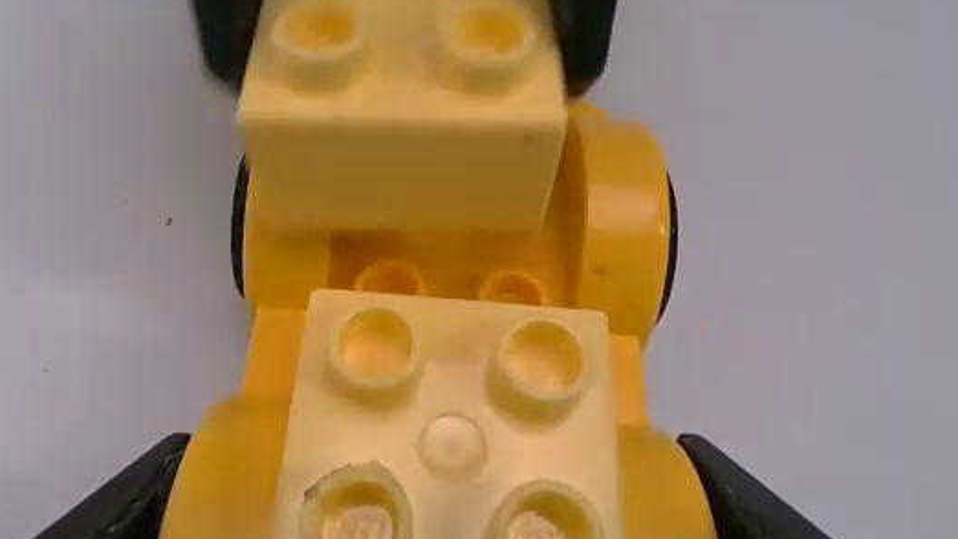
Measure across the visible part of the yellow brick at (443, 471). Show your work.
True size: about 3.1 cm
Endpoints: (281, 471), (620, 471)
Size in the image = 620 - 281 = 339 px
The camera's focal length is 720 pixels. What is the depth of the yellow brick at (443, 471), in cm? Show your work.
Depth = focal length * true size / size in the image = 720 * 3.1 / 339 = 6.6 cm
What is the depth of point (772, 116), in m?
0.146
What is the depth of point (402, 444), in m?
0.066
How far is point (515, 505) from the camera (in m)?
0.061
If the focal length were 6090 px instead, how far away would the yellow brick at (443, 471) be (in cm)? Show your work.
Depth = focal length * true size / size in the image = 6090 * 3.1 / 339 = 55.7 cm
